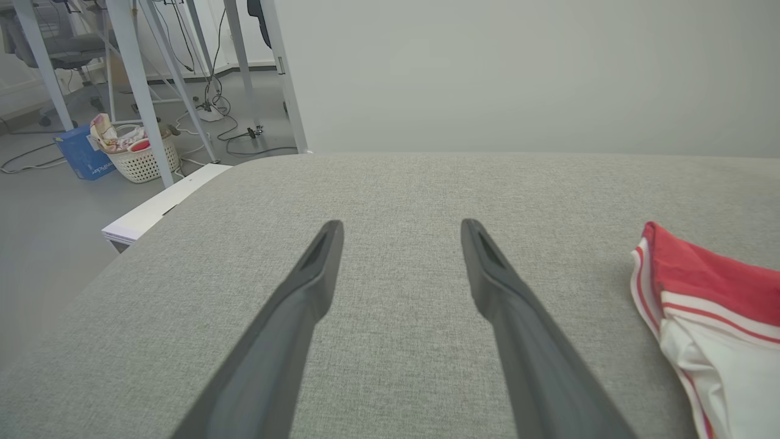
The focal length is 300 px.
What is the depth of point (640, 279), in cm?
19.8
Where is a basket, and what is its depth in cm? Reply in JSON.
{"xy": [136, 163], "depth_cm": 118.6}
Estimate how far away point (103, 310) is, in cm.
24.0
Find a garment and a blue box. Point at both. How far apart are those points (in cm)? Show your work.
Garment: pixel (705, 296), depth ≈ 17.1 cm
Blue box: pixel (90, 163), depth ≈ 124.9 cm
Difference across the image ≈ 152.9 cm
Depth difference = 124.9 - 17.1 = 107.8 cm
Distance = √(difference across the image² + depth difference²) = √(152.9² + 107.8²) = 187.1 cm
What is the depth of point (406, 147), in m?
0.687
